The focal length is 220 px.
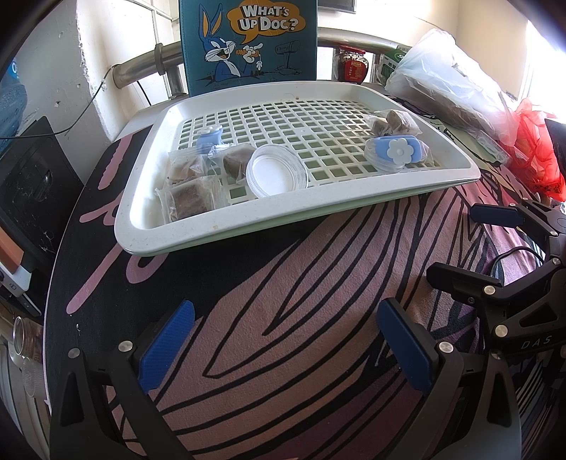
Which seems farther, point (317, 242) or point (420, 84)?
point (420, 84)

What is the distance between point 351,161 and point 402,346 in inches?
5.94

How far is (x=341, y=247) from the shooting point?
0.14 meters

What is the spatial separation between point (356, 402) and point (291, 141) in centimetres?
21.0

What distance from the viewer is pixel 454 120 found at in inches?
11.22

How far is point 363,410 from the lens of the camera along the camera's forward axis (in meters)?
0.08

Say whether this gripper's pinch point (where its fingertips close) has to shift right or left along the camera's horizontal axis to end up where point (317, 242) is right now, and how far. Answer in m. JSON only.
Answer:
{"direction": "right", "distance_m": 0.022}

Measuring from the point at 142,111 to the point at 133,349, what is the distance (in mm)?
505

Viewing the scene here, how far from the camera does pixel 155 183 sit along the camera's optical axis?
0.15m

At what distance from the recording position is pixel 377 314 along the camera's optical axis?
10.7 centimetres

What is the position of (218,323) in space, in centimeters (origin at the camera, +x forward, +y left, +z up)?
(10.8, 3.6, -4.7)

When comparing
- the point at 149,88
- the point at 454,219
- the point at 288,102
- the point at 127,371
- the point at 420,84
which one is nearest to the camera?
the point at 127,371

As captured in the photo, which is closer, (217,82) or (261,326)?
(261,326)

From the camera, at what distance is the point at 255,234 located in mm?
142

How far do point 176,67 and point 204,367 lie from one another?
0.54 metres

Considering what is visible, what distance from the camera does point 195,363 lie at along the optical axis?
9.4 centimetres

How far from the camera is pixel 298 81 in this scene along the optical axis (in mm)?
265

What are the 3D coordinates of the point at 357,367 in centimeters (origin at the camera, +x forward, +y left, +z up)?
(9.3, -3.7, -6.7)

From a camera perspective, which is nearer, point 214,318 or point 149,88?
point 214,318

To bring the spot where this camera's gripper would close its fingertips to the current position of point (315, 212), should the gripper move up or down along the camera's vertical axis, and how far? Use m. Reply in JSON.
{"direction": "up", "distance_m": 0.047}

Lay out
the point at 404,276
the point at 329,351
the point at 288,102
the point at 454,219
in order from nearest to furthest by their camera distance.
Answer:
the point at 329,351 → the point at 404,276 → the point at 454,219 → the point at 288,102

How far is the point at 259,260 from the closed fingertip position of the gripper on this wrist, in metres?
0.03

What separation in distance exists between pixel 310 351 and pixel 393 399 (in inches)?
2.16

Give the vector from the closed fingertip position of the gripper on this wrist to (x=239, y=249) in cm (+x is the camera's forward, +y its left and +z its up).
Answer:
(0.5, 2.8, 2.7)

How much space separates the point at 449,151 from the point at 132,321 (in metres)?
0.32

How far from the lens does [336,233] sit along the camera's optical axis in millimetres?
143

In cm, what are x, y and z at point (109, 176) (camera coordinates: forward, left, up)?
(19.4, 21.3, 7.4)
